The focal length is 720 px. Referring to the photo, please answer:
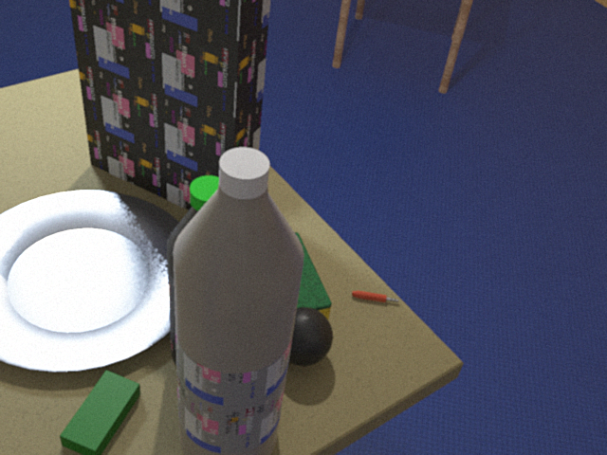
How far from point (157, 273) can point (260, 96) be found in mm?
216

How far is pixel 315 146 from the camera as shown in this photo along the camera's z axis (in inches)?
86.00

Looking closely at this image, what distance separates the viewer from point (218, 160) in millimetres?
771

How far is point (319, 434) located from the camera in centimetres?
65.5

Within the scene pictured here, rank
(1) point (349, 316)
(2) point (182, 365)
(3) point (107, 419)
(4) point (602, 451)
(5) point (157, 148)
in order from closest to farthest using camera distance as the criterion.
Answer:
(2) point (182, 365)
(3) point (107, 419)
(1) point (349, 316)
(5) point (157, 148)
(4) point (602, 451)

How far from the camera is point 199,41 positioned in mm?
685

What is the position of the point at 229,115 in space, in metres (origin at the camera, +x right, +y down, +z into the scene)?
(-0.075, -0.113, 0.723)

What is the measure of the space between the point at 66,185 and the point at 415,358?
1.489 ft

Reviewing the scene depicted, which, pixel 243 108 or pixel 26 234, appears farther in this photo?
pixel 26 234

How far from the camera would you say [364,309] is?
767 mm

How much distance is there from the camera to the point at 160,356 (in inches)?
27.44

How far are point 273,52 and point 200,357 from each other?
2162 mm

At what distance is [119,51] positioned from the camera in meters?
0.74

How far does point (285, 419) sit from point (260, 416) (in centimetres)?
10.5

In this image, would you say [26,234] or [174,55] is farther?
[26,234]

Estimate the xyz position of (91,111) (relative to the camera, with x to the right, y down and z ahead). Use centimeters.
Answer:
(-24.3, -13.3, 82.4)

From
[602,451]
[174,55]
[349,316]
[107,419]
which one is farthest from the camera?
[602,451]

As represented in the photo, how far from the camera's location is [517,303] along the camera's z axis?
180.8 centimetres

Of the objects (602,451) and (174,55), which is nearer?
(174,55)

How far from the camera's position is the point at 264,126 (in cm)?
223.0

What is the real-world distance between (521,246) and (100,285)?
1.45 metres

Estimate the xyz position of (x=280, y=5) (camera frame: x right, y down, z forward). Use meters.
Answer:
(-0.090, -0.866, 2.804)

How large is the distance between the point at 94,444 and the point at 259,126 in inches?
14.43
